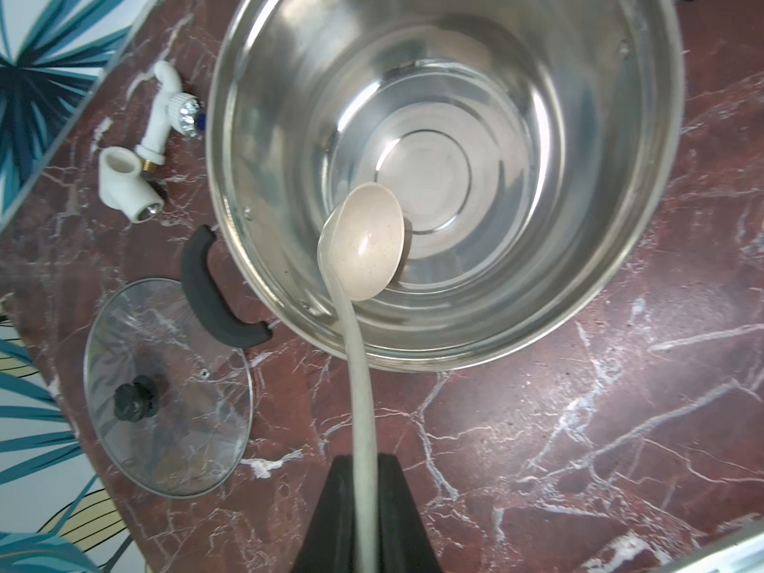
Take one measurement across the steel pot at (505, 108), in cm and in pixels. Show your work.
Real size ≈ 25.1 cm
Opposite edges: (210, 185), (664, 185)
Size in the image = 664 - 210 = 454 px
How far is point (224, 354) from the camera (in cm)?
35.7
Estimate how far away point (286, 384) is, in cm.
34.0
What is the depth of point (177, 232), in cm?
36.6
